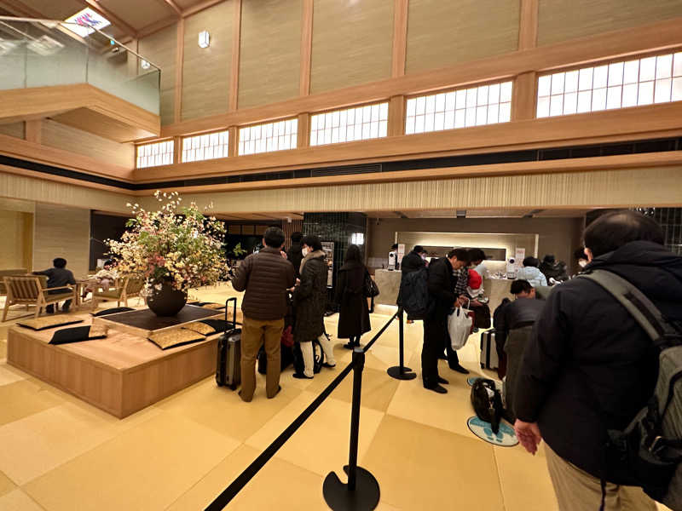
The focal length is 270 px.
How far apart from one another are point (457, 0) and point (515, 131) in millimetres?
3007

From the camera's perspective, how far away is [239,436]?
7.39ft

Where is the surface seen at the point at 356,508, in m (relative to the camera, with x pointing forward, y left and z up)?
(1.67, -0.10, -1.55)

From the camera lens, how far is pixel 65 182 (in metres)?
6.66

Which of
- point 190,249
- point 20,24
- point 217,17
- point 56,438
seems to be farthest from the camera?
point 217,17

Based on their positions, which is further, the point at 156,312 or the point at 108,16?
the point at 108,16

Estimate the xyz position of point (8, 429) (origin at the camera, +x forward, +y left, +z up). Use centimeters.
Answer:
(223, 274, -143)

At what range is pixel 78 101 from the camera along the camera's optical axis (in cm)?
608

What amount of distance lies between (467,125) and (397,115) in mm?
1292

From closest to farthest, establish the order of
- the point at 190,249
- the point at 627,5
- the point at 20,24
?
the point at 190,249 < the point at 627,5 < the point at 20,24

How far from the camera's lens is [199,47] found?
7.74 meters

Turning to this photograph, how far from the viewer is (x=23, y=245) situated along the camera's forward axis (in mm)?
8289

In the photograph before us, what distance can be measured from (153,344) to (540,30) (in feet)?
24.1

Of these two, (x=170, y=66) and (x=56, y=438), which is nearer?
(x=56, y=438)

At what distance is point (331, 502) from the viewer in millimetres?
1692

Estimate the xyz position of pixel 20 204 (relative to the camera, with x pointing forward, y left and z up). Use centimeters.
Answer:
(785, 926, 147)

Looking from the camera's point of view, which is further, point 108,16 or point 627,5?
point 108,16

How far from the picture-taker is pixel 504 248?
25.9 ft

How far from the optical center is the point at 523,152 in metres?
4.25

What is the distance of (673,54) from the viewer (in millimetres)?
3830

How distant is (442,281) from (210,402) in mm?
2693

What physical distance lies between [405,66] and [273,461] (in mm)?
6513

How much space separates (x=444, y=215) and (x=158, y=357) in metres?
7.45
